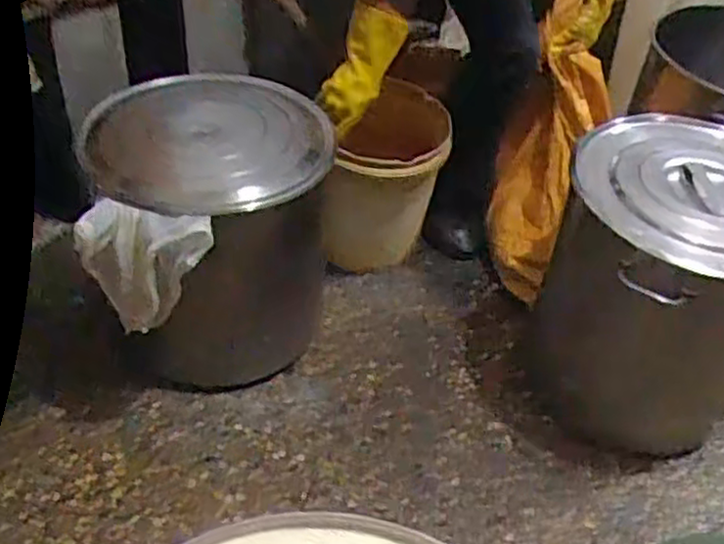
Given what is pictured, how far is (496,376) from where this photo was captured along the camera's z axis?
1621mm

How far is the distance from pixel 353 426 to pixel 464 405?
9.13 inches

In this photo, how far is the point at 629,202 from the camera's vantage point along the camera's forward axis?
4.056 feet

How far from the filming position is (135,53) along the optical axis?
166.2 cm

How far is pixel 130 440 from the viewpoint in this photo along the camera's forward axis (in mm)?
1371

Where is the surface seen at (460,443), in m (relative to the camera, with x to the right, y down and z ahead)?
(0.188, 0.328, 1.412)

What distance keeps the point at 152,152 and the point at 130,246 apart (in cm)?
15.7

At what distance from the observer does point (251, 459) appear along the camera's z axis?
135.3 centimetres

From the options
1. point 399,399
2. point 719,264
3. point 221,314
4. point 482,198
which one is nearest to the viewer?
point 719,264

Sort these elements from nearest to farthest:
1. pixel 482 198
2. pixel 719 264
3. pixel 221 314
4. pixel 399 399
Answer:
pixel 719 264 → pixel 221 314 → pixel 399 399 → pixel 482 198

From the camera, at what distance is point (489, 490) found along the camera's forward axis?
1333mm

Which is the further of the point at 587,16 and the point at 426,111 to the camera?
the point at 426,111

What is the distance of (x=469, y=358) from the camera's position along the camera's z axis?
1.598m

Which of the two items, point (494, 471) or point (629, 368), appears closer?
point (494, 471)

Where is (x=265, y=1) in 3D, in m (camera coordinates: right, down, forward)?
(-0.203, -0.569, 1.554)

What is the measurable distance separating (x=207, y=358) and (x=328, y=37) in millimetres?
726

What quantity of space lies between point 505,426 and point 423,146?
0.728 metres

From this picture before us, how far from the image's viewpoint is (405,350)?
62.04 inches

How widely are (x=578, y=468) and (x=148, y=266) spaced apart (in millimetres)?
861

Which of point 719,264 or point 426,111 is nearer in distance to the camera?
point 719,264

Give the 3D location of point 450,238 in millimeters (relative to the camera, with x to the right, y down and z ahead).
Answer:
(205, -78, 1707)

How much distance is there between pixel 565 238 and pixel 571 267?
2.75 inches

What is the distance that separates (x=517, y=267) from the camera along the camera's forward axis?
168.4cm
